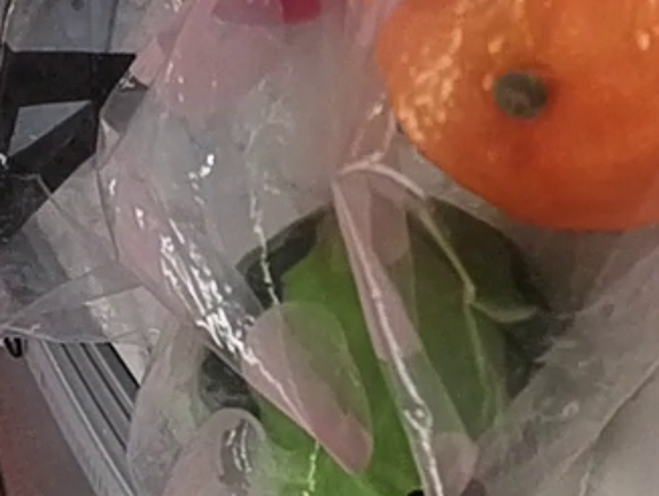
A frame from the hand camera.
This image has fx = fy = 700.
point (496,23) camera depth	8.6 centimetres
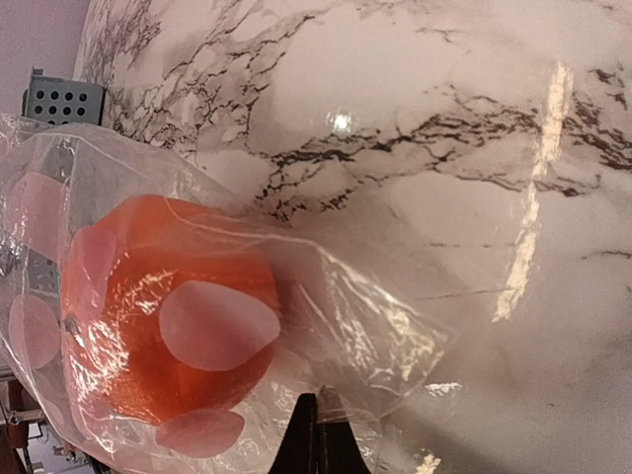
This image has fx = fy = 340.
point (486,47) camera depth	6.4 centimetres
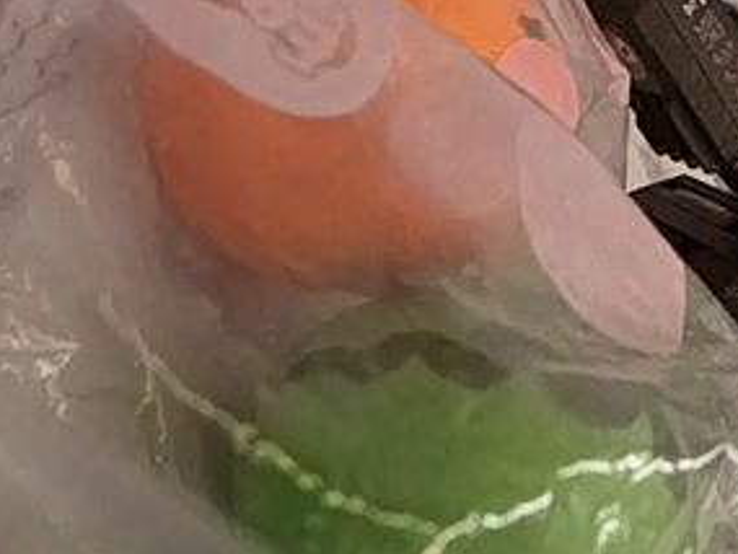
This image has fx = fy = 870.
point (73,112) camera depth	13.6 centimetres
